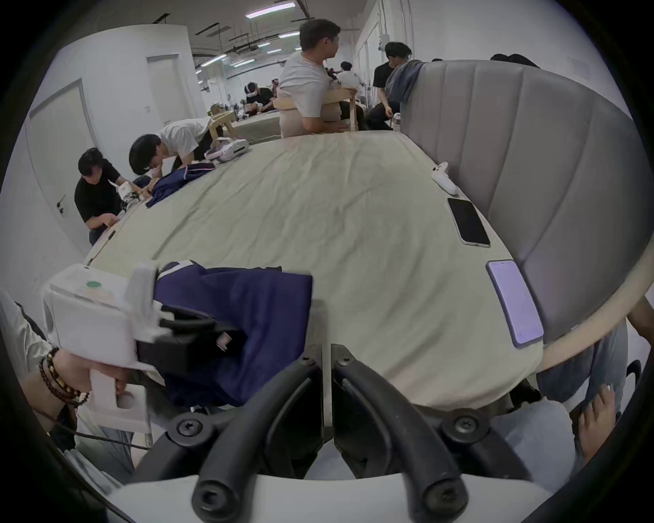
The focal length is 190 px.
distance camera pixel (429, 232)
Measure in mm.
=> About 344 millimetres.
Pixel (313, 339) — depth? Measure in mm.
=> About 244 millimetres.
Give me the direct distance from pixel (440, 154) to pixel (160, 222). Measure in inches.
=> About 39.5 inches.
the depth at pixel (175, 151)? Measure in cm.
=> About 89.4 centimetres.
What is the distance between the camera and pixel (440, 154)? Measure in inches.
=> About 20.1 inches.
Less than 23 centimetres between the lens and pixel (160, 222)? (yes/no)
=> No.
